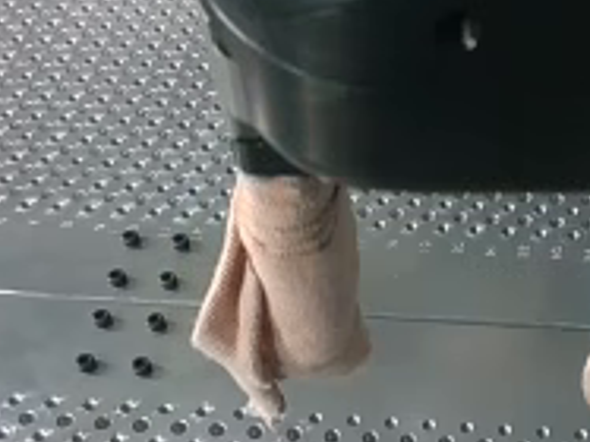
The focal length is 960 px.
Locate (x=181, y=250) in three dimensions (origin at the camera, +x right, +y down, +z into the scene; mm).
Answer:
(-68, 18, 595)

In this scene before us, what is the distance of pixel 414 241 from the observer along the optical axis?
58.4cm

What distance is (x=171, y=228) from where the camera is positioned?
0.610m

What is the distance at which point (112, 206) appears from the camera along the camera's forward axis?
0.628m

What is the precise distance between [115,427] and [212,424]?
0.051 meters

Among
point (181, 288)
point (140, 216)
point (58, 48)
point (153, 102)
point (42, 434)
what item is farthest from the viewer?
point (58, 48)

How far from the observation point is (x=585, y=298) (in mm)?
541

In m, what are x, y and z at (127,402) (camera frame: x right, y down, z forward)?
(-0.089, 0.097, 0.527)

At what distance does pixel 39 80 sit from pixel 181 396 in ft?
0.977

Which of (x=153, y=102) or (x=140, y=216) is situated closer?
(x=140, y=216)

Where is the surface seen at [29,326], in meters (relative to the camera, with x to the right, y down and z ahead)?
(-0.148, 0.061, 0.568)

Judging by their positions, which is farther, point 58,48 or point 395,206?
point 58,48

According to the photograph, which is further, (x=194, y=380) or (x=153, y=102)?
(x=153, y=102)

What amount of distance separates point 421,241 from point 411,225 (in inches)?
0.60

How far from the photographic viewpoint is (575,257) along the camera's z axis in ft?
1.847

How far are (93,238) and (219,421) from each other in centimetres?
16.0

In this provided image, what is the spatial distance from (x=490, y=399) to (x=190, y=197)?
0.238 metres

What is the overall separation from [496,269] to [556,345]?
64 millimetres

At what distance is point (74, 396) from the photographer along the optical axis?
533 millimetres

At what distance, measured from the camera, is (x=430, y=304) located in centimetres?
54.9

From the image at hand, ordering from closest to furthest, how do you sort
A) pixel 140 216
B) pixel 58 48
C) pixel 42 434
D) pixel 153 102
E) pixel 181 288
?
pixel 42 434 → pixel 181 288 → pixel 140 216 → pixel 153 102 → pixel 58 48

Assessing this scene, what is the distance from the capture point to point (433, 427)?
0.494 m

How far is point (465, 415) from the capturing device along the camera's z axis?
0.498 metres
